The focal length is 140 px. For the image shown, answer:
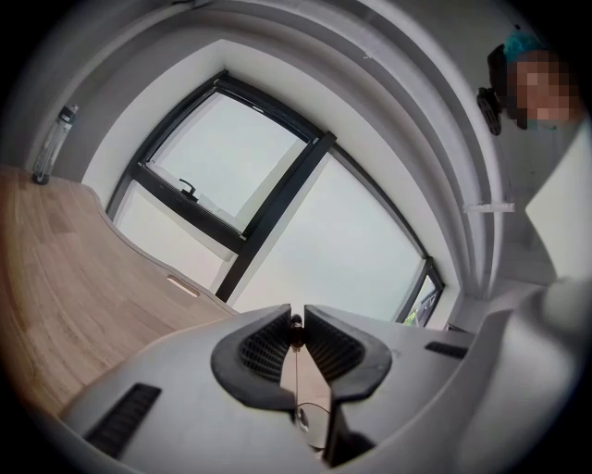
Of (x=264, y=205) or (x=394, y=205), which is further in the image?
(x=394, y=205)

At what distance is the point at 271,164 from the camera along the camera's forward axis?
31.62 inches

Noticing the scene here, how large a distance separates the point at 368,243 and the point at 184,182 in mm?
1332

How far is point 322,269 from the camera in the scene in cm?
94.5

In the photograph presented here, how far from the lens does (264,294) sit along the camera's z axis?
84.4 cm

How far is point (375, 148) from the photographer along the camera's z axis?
2.333 feet

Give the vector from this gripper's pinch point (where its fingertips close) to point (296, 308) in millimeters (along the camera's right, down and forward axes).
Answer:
(-2, 448, 801)

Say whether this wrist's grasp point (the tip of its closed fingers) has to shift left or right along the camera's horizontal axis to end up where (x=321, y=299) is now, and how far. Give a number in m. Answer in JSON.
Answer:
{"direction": "right", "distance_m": 0.180}

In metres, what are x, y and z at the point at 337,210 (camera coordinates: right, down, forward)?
(0.292, -0.185, 0.951)

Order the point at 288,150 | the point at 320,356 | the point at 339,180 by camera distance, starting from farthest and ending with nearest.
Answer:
the point at 339,180 > the point at 288,150 > the point at 320,356

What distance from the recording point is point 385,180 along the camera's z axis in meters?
0.885

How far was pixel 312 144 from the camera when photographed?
0.790 metres

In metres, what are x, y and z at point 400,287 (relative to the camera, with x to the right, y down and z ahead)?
(1.112, 0.534, 1.224)

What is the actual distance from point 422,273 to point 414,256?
249 millimetres

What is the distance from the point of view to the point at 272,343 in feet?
0.227

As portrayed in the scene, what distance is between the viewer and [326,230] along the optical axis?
93.4cm

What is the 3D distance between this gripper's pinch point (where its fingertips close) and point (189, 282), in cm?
47.2

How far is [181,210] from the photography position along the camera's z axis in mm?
643

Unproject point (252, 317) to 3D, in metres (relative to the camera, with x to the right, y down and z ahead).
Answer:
(-0.024, 0.046, 0.072)

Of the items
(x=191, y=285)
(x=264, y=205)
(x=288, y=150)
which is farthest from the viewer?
(x=288, y=150)

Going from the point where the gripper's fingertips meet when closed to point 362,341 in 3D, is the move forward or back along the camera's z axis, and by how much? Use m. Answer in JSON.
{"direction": "back", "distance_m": 0.062}

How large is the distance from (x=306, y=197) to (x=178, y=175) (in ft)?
2.695

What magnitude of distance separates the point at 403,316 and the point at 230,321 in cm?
185.8

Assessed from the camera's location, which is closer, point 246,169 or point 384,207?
point 246,169

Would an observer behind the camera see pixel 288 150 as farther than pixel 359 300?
No

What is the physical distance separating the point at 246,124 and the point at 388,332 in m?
1.088

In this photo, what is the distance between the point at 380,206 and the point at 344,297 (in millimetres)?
809
